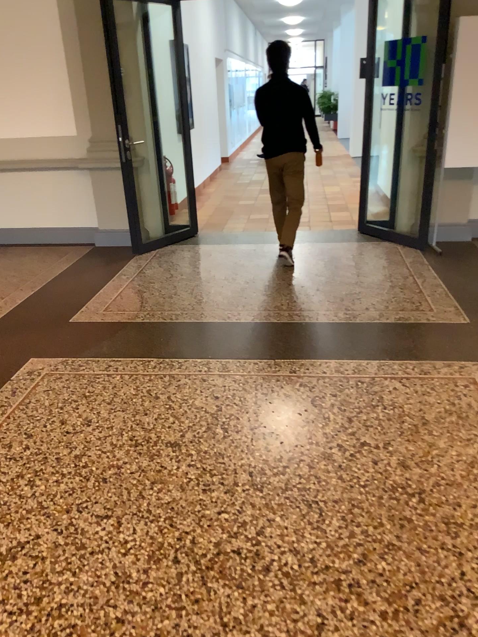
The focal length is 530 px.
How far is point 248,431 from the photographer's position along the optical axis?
8.05 ft

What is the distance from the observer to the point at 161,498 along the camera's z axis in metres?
2.07

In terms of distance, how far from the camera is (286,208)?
15.3ft

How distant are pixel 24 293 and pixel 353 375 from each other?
2817mm

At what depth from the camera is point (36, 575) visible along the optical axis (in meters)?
1.76

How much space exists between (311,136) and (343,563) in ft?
12.3

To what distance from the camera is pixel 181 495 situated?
208cm

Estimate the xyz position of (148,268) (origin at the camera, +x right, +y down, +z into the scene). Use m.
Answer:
(-0.81, -0.45, 4.76)

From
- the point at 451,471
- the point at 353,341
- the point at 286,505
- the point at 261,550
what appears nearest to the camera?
the point at 261,550

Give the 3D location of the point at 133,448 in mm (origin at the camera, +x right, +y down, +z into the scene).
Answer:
(-468, 579, 2364)

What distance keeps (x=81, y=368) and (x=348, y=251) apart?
2.85 meters

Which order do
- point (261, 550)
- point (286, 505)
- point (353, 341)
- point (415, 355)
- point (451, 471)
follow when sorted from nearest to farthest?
point (261, 550) → point (286, 505) → point (451, 471) → point (415, 355) → point (353, 341)

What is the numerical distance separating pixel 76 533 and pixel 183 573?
0.44m

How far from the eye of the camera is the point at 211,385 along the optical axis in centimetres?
284

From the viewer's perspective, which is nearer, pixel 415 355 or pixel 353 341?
pixel 415 355

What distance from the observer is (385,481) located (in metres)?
2.11

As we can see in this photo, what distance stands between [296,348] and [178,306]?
1.11 meters

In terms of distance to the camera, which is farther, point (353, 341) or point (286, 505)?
point (353, 341)

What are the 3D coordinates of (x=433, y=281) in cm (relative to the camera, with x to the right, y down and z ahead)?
(154, -30, 419)

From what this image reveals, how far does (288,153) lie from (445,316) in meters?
1.95

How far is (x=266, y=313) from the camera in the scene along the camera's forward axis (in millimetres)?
3715

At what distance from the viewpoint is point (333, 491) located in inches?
81.5

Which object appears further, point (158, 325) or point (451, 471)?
point (158, 325)
